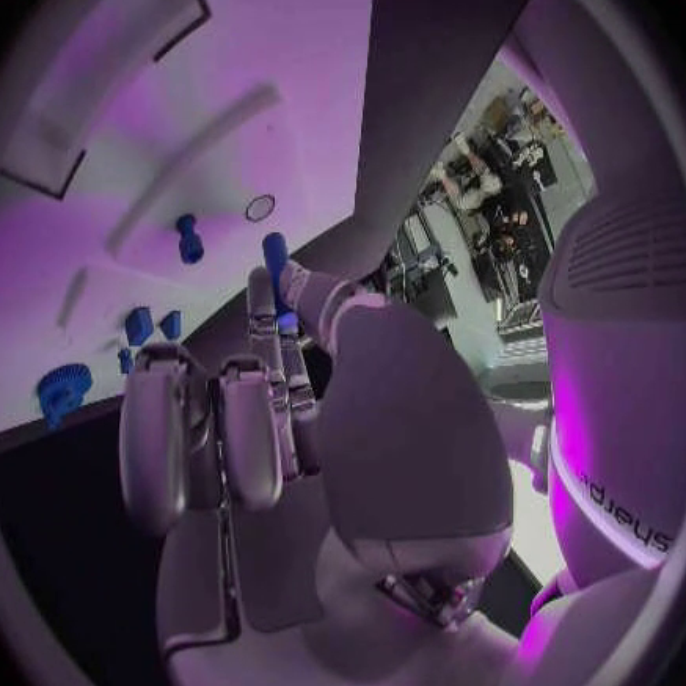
Q: How far does the camera sit from the blue stud at <190, 234>? A rough figure will do. Write numbers in words.
A: Nine centimetres
Q: Estimate how far the surface at <427, 264> lies from the blue stud at <190, 234> in the physical scene. A rough figure will do. Write numbers in words.
A: One hundred sixty-five centimetres
Q: How far does the surface at <270, 153> lie from the point of view of this shot? A rough figure will do. Write numbers in words.
A: Ten centimetres
Q: Determine the distance from the surface at <189, 207> to the surface at <220, 316>. A rough figure will do. Write numbers in words.
A: Twenty centimetres
